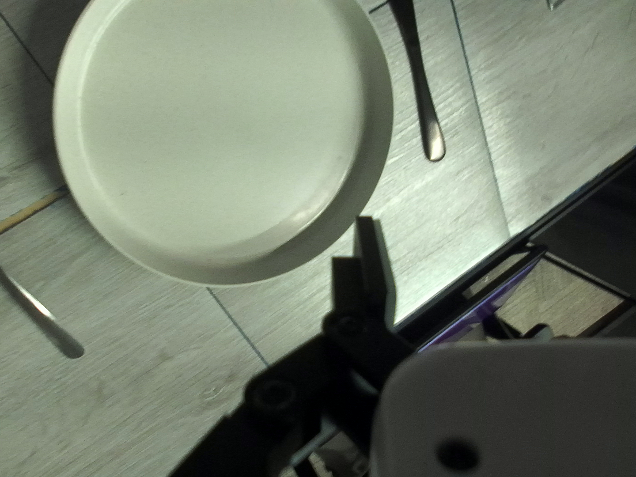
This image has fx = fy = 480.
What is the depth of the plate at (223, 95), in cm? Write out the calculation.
True size ≈ 24.7 cm
Opposite edges: (56, 142), (389, 142)
Size in pixels = 389 − 56 = 333 px
Depth = focal length × true size ÷ size in pixels = 480 × 24.7 ÷ 333 = 35.6 cm
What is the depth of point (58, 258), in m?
0.34
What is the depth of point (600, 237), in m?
1.52
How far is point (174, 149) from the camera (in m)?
0.35
